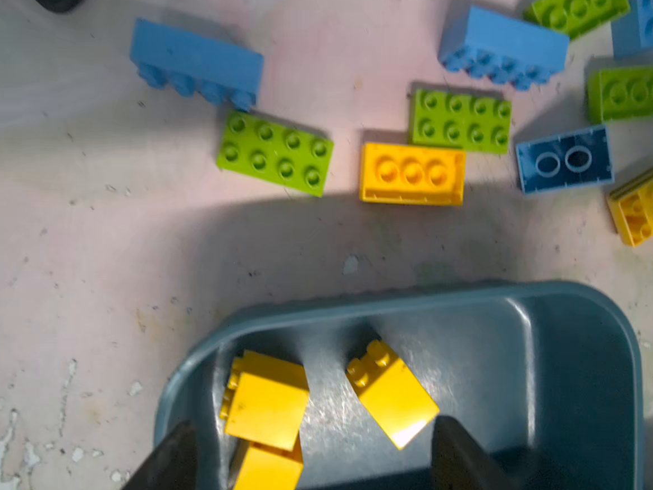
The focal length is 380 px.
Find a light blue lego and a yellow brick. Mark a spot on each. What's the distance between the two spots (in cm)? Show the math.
Light blue lego: pixel (209, 67), depth ≈ 19.2 cm
Yellow brick: pixel (392, 394), depth ≈ 21.0 cm
Offset in the image plane ≈ 19.0 cm
Depth offset = 21.0 - 19.2 = 1.8 cm
Total distance = √(offset in the image plane² + depth offset²) = √(19.0² + 1.8²) = 19.1 cm
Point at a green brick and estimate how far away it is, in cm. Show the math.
Position in the image: (277, 153)
Opposite edges: (223, 137), (328, 169)
Apparent span = √((328 - 223)² + (169 - 137)²) = 110 px
Physical span ≈ 6.3 cm
Distance from the camera = focal length × physical span / apparent span = 380 × 6.3 / 110 = 21.8 cm
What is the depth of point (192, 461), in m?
0.087
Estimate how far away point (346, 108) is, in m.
0.235
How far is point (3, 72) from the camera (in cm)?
20.2
